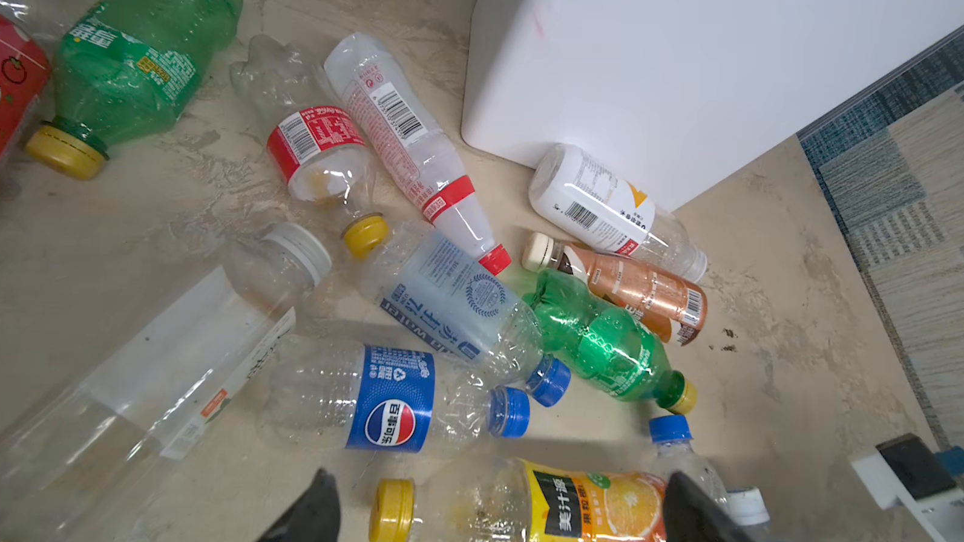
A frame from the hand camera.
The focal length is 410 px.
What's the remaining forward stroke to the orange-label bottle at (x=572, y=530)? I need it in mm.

approx. 79 millimetres

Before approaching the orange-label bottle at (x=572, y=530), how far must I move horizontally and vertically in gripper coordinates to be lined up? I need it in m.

right 0.038 metres, down 0.145 metres

